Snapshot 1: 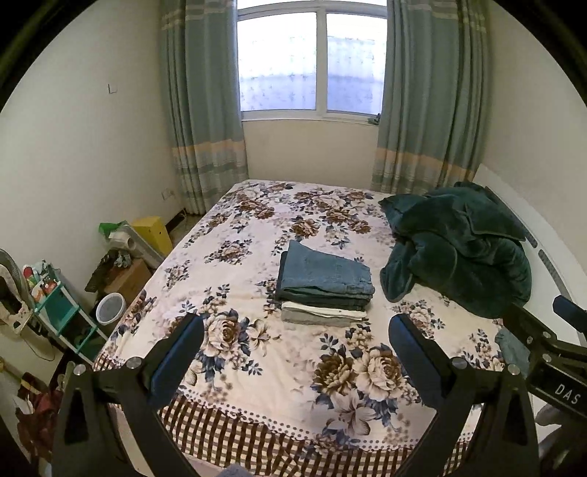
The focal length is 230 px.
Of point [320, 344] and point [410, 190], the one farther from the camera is point [410, 190].
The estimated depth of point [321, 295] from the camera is 712 mm.
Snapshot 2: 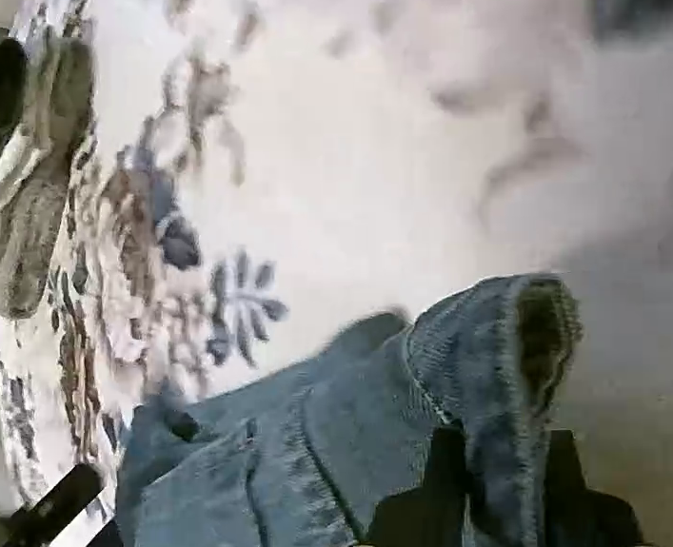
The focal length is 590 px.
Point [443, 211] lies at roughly 201 mm from the camera.
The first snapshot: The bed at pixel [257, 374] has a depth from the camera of 633 mm.
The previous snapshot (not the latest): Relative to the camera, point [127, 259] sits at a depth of 1346 mm.
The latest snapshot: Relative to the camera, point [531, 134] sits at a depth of 172 mm.
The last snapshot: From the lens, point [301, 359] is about 269 mm away.
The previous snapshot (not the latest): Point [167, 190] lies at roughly 1989 mm from the camera.
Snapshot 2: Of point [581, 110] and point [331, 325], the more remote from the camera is point [331, 325].
